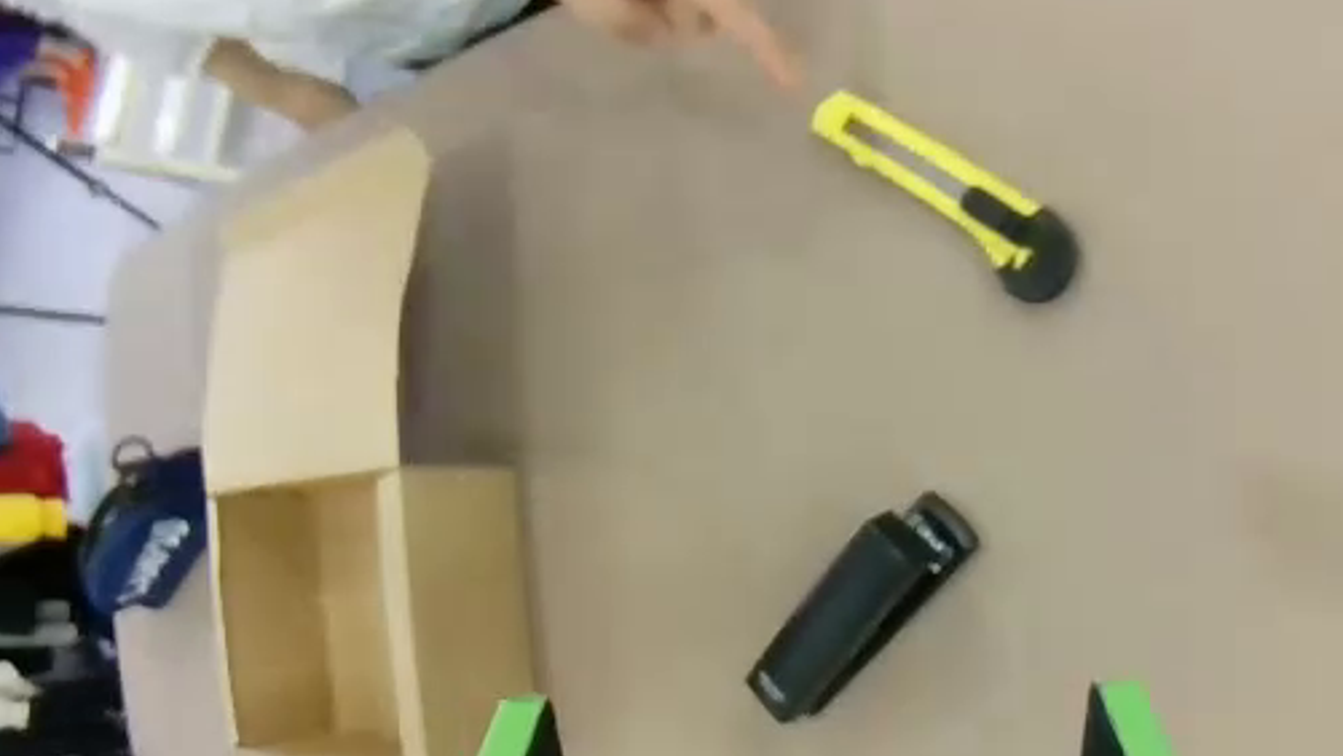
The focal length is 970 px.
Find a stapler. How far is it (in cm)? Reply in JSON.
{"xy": [861, 607], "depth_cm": 38.7}
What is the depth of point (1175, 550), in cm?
37.2
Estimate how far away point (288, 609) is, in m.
0.632
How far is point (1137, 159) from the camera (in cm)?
38.1
